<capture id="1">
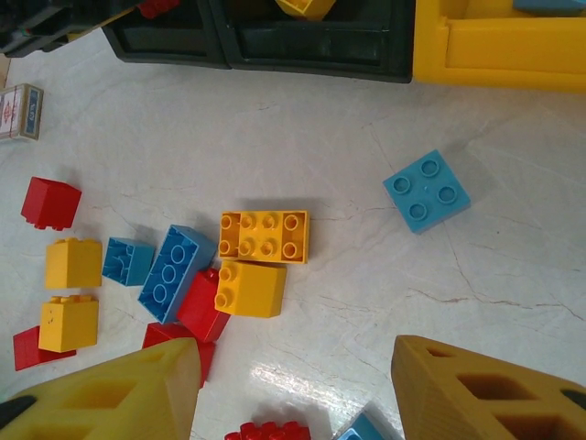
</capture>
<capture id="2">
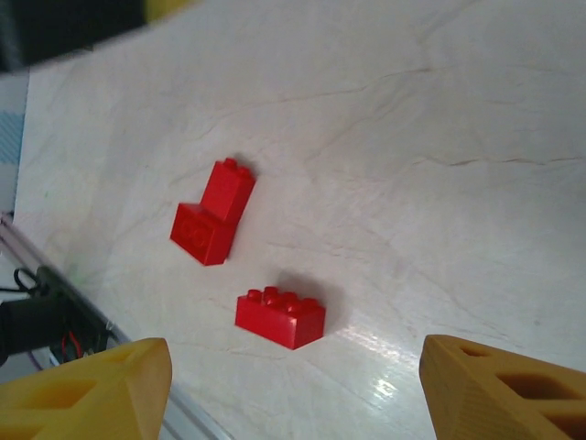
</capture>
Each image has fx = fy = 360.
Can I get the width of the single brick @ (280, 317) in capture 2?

3.3 cm.

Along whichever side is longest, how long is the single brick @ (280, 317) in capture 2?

5.7 cm.

